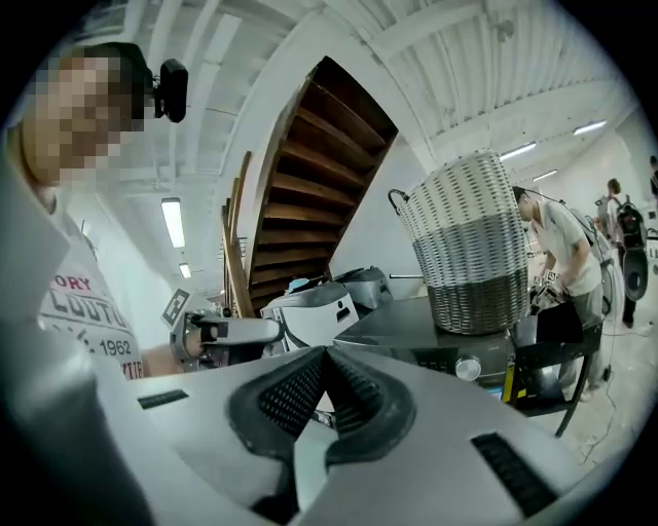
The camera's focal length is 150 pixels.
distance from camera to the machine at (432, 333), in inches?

15.6 in

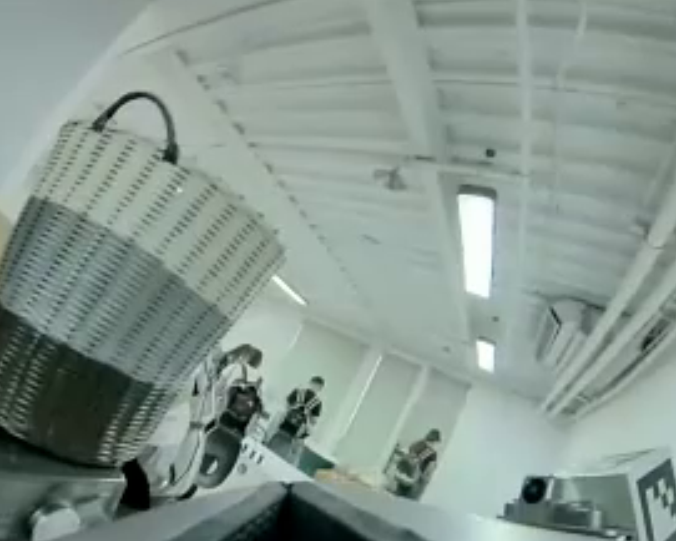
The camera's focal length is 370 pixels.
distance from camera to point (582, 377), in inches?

125.9 in

